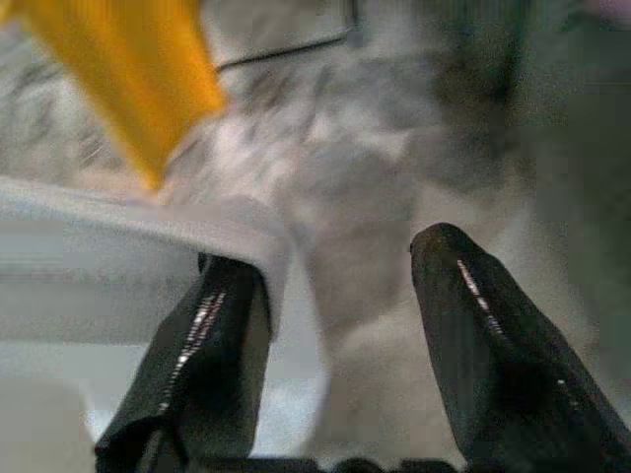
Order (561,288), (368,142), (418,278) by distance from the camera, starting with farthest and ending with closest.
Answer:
(368,142) → (561,288) → (418,278)

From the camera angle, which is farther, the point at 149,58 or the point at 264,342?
the point at 149,58

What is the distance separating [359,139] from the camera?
3.222 ft

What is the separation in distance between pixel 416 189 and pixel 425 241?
829mm

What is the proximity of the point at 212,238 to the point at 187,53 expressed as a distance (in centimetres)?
96.8

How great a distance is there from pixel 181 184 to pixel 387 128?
0.54 metres

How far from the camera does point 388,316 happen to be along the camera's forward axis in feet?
2.62

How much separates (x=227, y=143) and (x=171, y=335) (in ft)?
3.42

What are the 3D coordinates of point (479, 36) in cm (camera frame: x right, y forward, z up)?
(36.1, 88.0, 43.6)

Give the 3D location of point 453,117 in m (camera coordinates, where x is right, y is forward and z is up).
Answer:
(0.330, 0.966, 0.280)

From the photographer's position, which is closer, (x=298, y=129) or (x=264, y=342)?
(x=264, y=342)

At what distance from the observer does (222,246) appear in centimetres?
7.2

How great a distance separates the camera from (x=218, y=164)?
1.02 metres

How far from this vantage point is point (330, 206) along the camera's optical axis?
0.91 m

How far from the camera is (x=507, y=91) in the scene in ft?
2.96

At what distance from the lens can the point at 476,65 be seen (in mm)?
923

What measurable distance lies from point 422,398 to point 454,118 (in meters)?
0.64

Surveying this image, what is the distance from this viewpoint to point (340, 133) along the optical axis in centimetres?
100.1

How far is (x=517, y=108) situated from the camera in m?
0.81

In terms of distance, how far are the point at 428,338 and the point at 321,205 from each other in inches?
32.67

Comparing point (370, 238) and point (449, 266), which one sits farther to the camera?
point (370, 238)

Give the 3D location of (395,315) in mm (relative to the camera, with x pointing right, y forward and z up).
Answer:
(157, 796, -165)

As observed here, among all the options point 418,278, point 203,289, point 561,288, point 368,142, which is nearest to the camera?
point 203,289
